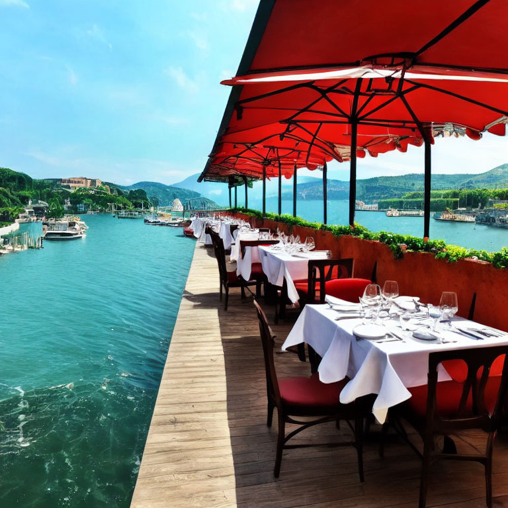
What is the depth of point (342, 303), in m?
2.977
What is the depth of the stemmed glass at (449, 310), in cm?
252.3
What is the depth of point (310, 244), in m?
6.051
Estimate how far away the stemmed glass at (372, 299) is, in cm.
262.1
